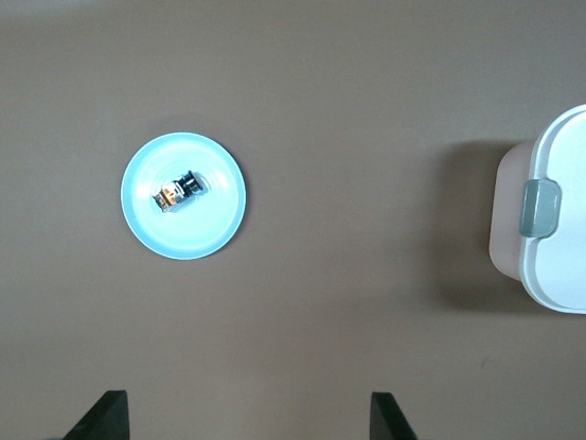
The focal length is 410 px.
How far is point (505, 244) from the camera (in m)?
0.541
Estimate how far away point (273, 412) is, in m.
0.663
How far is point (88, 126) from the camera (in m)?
0.609
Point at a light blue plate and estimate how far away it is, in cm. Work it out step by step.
Pixel: (189, 232)
Opposite edges: (183, 133), (183, 259)
Size in the image = 259 - 133 = 126 px
True size ≈ 18.4 cm
Distance = focal length · true size / size in the image = 410 · 18.4 / 126 = 59.9 cm
